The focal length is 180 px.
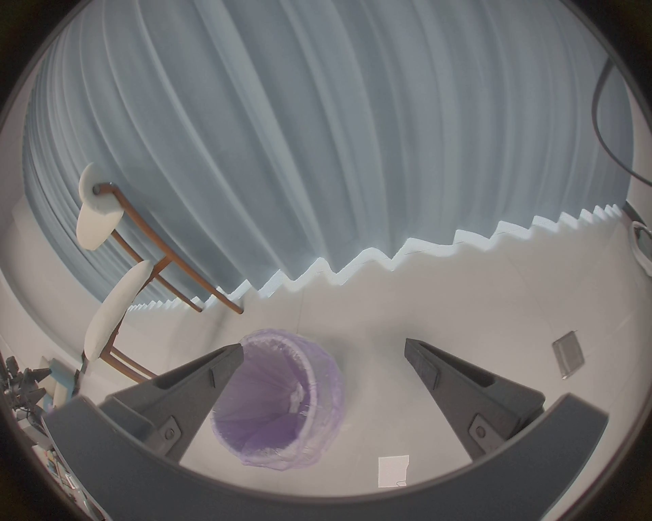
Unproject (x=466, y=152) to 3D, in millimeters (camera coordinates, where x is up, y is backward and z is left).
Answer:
(293, -349, -386)

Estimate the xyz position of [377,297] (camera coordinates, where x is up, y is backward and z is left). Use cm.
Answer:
(-12.4, -57.2, -17.8)

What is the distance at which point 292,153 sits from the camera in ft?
1.258

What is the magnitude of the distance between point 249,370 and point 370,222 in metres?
0.566

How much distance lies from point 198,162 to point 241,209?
22.3cm

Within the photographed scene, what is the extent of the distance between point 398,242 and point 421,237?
10.7 cm

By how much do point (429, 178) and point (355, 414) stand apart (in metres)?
0.675

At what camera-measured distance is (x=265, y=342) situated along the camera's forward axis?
1.035 feet

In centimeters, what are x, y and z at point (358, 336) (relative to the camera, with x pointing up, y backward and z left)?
(-22.8, -49.8, -10.2)

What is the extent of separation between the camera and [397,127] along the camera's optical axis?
0.366m

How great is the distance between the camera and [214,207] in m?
0.529

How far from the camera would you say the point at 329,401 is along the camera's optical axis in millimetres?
216

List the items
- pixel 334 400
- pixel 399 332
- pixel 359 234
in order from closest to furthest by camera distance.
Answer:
pixel 334 400 < pixel 399 332 < pixel 359 234

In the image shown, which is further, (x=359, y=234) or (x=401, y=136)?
(x=359, y=234)

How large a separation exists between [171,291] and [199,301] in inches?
7.19

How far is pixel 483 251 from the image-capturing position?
0.518 metres

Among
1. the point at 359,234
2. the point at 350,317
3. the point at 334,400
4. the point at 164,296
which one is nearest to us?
the point at 334,400

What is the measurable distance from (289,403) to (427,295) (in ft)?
1.665

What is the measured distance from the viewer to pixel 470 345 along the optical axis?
13.85 inches

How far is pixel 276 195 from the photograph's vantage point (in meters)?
0.539

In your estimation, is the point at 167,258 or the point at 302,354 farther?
the point at 167,258

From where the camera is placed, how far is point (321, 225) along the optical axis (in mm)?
530

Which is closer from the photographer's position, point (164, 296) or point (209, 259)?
point (209, 259)
